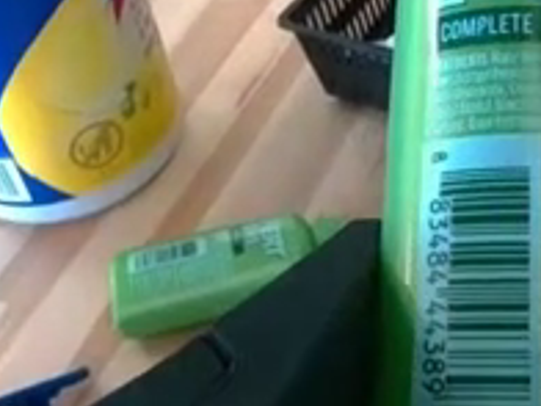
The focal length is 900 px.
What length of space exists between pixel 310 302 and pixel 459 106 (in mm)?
25

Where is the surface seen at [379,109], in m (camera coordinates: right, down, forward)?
(0.056, -0.048, 0.452)

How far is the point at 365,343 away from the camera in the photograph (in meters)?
0.091

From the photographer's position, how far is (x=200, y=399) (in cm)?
6.8

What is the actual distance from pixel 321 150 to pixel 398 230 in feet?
1.154

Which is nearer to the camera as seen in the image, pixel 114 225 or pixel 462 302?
pixel 462 302

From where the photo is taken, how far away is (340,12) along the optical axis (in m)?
0.465

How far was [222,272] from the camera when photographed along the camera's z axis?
0.371 metres

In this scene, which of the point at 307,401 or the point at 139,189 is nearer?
the point at 307,401

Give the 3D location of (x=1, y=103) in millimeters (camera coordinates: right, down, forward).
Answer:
(-105, -41, 385)

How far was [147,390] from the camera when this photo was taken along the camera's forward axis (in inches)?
2.79

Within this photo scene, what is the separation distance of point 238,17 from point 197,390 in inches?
18.82

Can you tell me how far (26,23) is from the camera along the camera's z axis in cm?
36.2

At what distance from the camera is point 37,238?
43.6cm

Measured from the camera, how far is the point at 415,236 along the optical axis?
3.55 inches

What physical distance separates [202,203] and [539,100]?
351 mm

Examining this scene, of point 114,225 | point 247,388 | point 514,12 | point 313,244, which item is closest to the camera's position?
point 247,388

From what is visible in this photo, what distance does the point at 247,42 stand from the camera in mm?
513

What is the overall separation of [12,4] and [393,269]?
0.294 meters

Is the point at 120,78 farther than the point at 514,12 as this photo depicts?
Yes

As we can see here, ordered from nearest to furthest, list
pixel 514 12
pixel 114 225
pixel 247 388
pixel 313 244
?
pixel 247 388 → pixel 514 12 → pixel 313 244 → pixel 114 225

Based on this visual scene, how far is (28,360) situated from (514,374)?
33.4 centimetres

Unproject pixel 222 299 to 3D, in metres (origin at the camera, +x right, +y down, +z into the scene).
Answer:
(-0.017, 0.038, 0.371)
